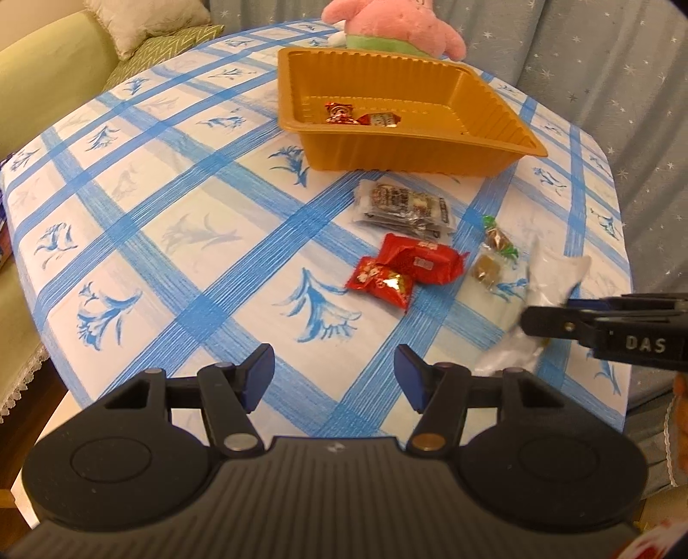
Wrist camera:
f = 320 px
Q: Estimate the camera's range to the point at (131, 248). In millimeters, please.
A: 224 millimeters
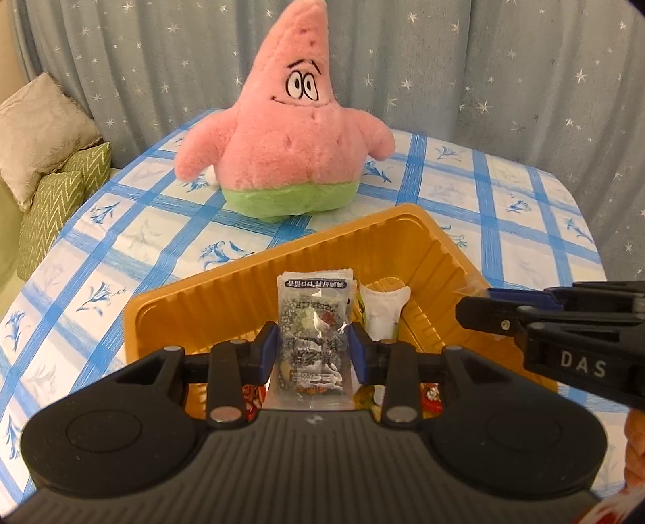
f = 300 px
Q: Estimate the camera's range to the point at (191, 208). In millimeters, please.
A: 379 millimeters
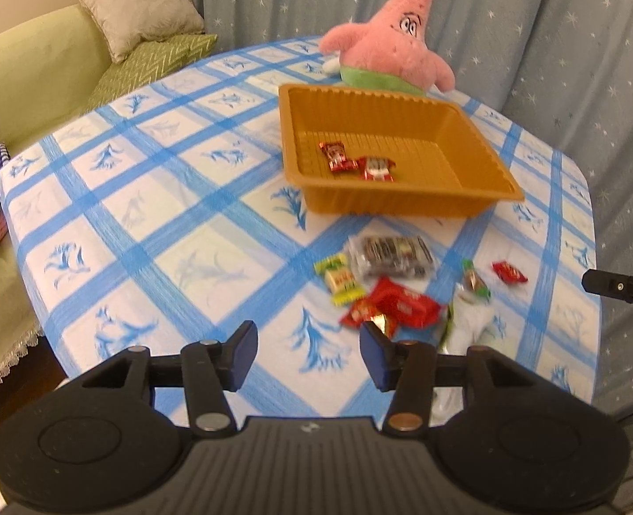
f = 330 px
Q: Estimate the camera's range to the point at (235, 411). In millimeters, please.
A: 214 millimeters
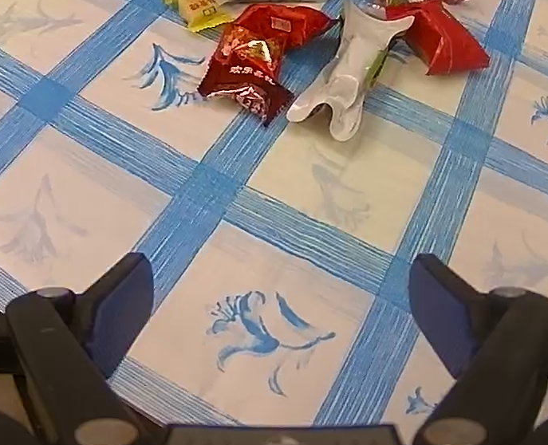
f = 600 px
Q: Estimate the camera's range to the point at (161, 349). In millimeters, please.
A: 275 millimeters
